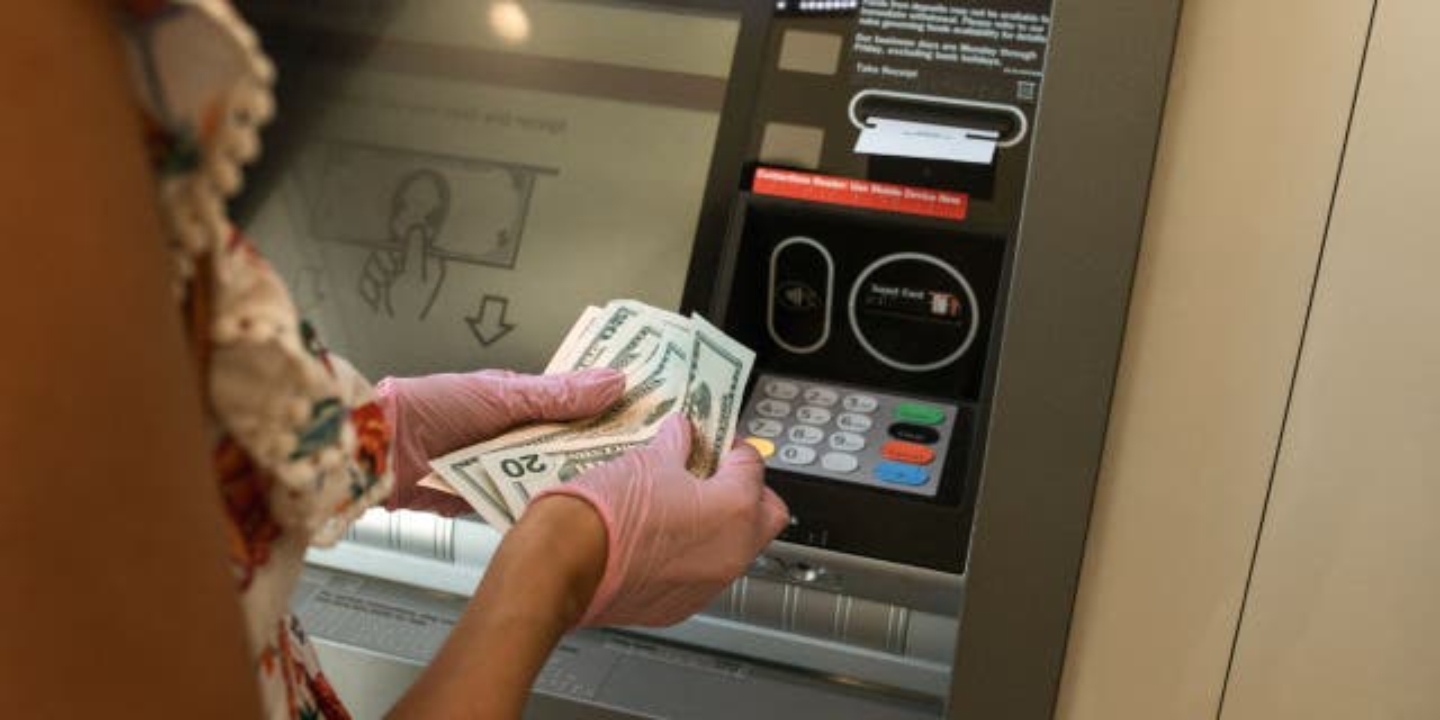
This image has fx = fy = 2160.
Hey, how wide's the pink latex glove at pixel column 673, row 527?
around 0.09 m
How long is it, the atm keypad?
around 0.12 m
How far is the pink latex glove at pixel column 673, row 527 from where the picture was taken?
around 1.13 m
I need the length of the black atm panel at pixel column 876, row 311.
around 0.15 m
